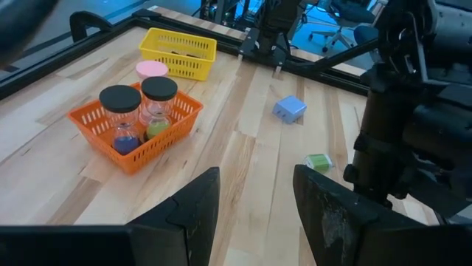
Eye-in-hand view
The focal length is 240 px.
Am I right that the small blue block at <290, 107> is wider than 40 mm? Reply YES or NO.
YES

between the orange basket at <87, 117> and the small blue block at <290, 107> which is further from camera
small blue block

